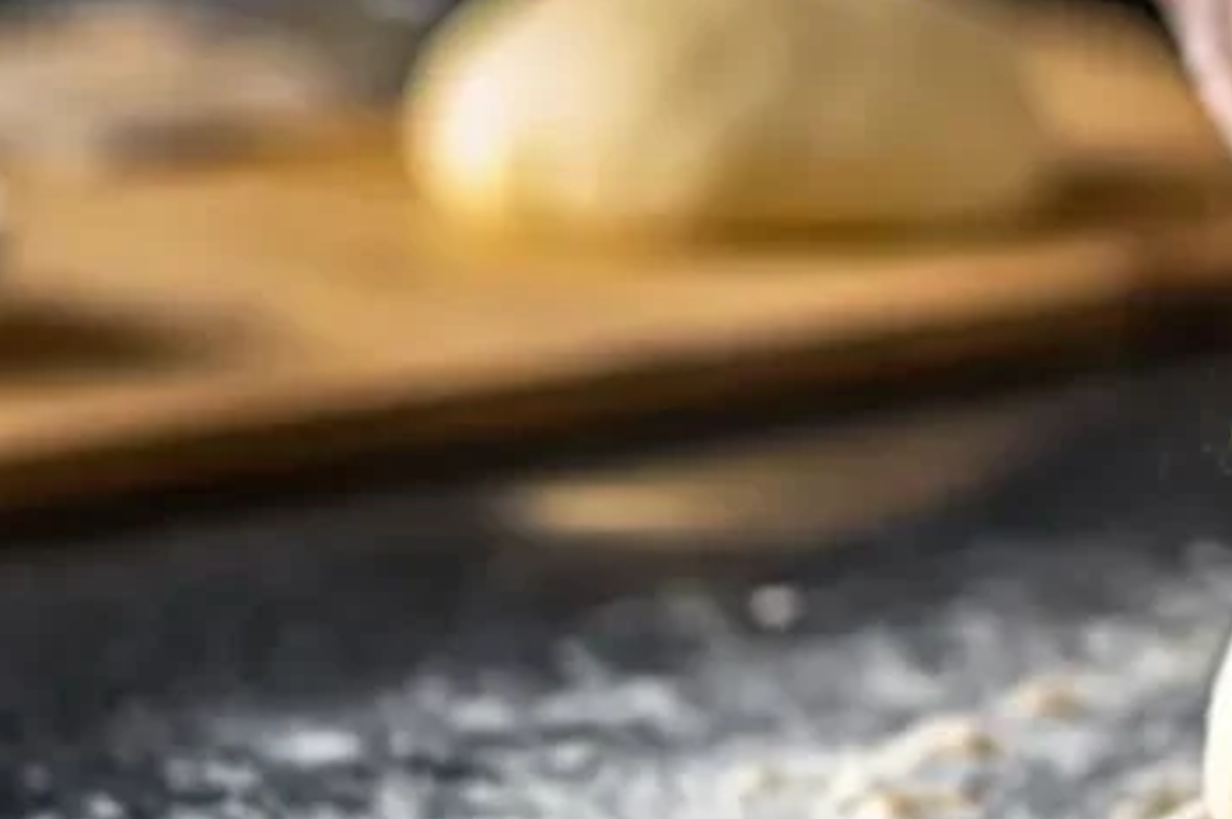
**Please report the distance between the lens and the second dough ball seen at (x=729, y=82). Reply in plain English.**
It's 1.41 m away.

